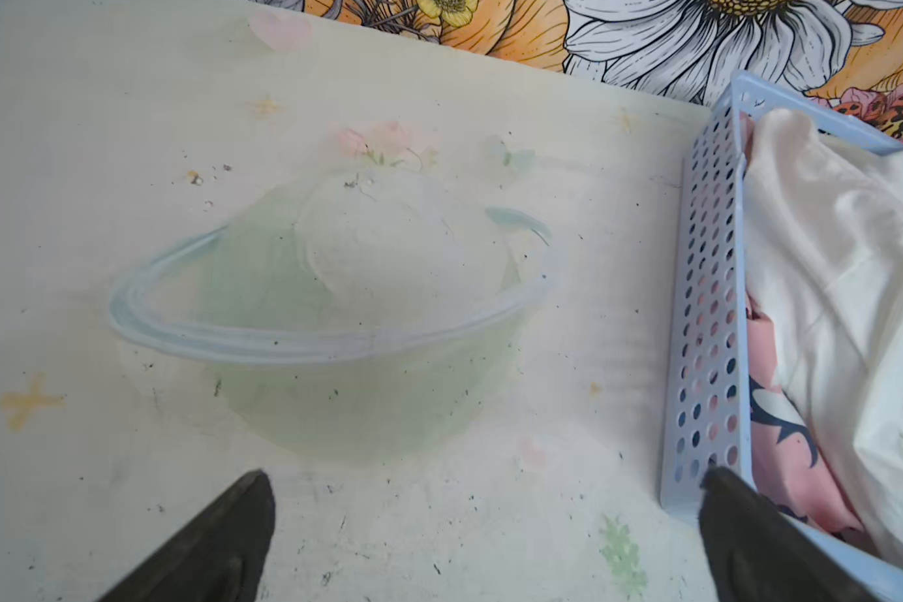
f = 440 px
How far away along the pointing direction is the light blue basket at (708, 374) from the gripper fingertips in inches? Round it. Reply in plain English.
Still 5 inches.
Distance from the jaw tips to the pink garment at (795, 480) along the approach axis in inches? Round it. Reply in plain English.
4 inches from the fingertips.
The pink garment at (795, 480) — left of the gripper or not? Reply YES or NO.
NO
Looking at this frame, should the TCP go left to align with the light blue basket at (708, 374)? Reply YES or NO.
NO
